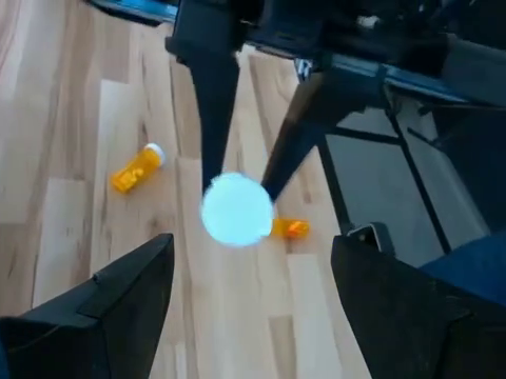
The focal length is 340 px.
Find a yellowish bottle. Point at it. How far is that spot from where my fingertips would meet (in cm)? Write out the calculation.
Where the fingertips would meet: at (260, 252), depth ≈ 11.0 cm
Yellowish bottle: at (148, 161), depth ≈ 37.7 cm
Ahead = object depth − fingertip depth = 37.7 − 11.0 = 26.7 cm
Right of the fingertips ≈ -9.9 cm
Down from the fingertips ≈ -5.3 cm
Straight-line distance = √(ahead² + right² + down²) = √(26.7² + (-9.9)² + (-5.3)²) = 29.0 cm
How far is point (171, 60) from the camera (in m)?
0.48
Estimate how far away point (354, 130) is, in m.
1.98
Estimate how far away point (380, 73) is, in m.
0.15
